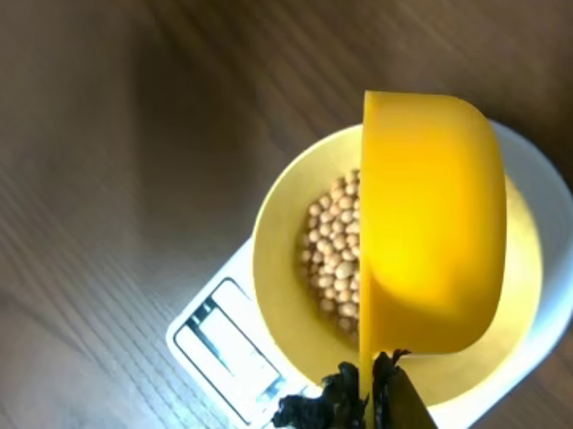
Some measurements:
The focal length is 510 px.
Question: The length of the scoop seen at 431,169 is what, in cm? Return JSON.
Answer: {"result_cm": 5.7}

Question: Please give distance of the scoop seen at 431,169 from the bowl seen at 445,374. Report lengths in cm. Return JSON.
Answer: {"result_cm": 14.4}

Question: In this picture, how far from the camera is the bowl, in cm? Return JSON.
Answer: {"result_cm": 22.3}

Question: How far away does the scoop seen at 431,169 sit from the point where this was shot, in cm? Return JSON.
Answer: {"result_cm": 10.3}

